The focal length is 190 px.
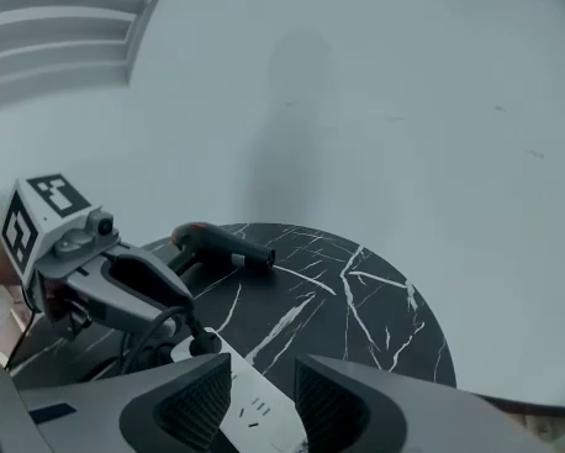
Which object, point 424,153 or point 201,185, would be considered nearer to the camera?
point 424,153

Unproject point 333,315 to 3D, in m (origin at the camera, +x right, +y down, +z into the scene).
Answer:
(0.070, 0.116, 0.226)

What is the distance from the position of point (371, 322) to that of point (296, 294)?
115 mm

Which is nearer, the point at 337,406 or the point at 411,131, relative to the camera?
the point at 337,406

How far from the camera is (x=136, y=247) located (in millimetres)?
169

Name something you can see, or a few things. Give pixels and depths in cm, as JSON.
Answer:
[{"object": "power strip", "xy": [257, 417], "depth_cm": 9.0}]

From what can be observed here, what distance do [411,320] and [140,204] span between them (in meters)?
1.003

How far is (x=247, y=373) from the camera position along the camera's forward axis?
12.7 centimetres

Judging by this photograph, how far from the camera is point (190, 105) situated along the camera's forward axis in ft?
2.152

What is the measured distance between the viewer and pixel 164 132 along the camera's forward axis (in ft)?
2.473

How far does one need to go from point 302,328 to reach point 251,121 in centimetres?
60.7

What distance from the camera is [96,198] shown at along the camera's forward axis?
67.7 centimetres

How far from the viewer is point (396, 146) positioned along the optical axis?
16.76 inches

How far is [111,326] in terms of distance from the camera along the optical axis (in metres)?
0.099

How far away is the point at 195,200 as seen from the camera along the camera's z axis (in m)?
0.776

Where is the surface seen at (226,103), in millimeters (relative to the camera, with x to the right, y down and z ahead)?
(-183, -436, 590)

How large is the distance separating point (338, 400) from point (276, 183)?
1.903 feet

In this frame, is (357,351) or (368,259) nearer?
(357,351)
